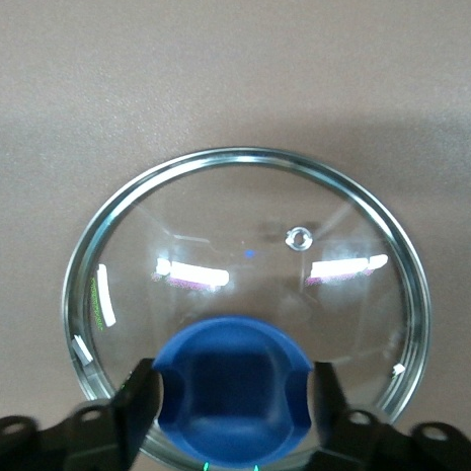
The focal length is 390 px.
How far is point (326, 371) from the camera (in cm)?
14.9
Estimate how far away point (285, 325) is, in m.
0.192
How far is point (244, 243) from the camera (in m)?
0.183
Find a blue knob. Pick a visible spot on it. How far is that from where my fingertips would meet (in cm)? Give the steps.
Where the fingertips would meet: at (235, 393), depth ≈ 16.4 cm
Blue knob: at (231, 402), depth ≈ 14.2 cm
Forward = object depth - fingertip depth = 14.2 - 16.4 = -2.2 cm
Right of the fingertips ≈ 0.0 cm
Down from the fingertips ≈ -0.5 cm
Distance = sqrt(forward^2 + right^2 + down^2) = sqrt((-2.2)^2 + 0.0^2 + (-0.5)^2) = 2.3 cm
